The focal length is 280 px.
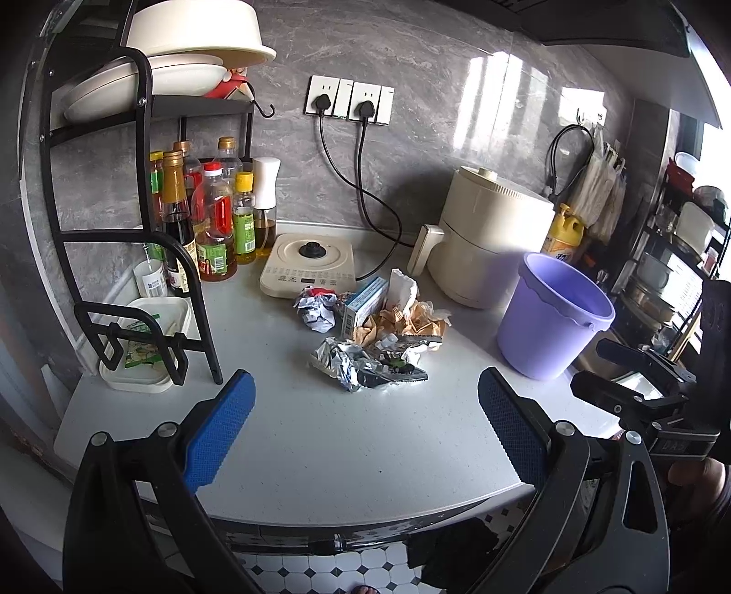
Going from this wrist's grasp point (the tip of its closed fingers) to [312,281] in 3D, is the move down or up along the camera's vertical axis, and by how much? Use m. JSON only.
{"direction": "up", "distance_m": 0.056}

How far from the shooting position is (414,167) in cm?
58.9

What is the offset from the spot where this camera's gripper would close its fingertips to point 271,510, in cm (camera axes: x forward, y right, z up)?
(7.3, -9.1, -17.8)

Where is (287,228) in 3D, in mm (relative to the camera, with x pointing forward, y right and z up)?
(625, -180, 151)

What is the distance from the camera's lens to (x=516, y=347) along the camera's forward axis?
40.8 centimetres

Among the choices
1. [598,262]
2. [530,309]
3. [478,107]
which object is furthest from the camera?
[598,262]

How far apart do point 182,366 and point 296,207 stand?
44.3 cm

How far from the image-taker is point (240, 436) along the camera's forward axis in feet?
0.866

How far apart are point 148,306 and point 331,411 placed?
0.339 meters

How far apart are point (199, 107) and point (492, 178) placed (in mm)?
489

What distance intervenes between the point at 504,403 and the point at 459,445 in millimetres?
268

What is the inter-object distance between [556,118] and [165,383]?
100.1 centimetres

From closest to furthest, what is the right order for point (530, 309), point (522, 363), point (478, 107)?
point (530, 309) → point (522, 363) → point (478, 107)

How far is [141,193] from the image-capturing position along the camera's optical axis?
0.549 feet

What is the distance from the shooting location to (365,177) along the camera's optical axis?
591 mm

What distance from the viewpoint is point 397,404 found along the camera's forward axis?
1.126 feet

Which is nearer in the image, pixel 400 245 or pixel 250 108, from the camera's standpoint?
pixel 250 108

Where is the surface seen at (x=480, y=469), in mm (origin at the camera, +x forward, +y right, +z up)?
(271, 141, -215)

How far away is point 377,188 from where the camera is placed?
60.9 centimetres

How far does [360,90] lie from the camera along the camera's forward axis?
1.524ft

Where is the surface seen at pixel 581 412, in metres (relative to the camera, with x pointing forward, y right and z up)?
(0.350, 0.379, -0.209)

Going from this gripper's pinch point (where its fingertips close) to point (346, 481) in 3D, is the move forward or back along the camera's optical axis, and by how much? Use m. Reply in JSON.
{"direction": "forward", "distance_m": 0.117}

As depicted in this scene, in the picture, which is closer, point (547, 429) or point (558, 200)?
point (547, 429)

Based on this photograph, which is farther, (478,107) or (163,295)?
(478,107)

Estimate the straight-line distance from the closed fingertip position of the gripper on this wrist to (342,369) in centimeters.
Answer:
21.2

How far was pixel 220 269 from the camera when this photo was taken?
0.468 meters

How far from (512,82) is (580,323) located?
22.91 inches
